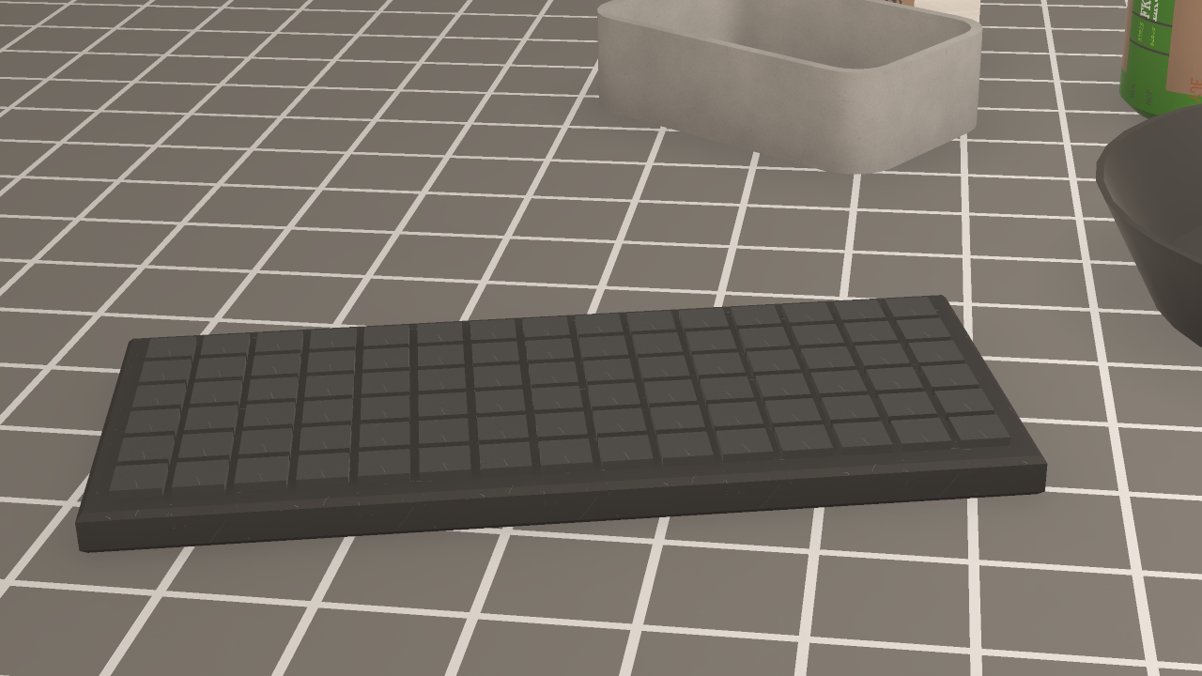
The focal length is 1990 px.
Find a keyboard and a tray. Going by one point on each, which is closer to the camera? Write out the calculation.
Keyboard: pixel (548, 423), depth: about 64.4 cm
Tray: pixel (793, 89), depth: about 89.7 cm
Depths: 64.4 < 89.7
Closer to the camera: keyboard
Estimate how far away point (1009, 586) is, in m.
0.582
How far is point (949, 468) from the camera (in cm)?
62.2
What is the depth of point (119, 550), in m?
0.610
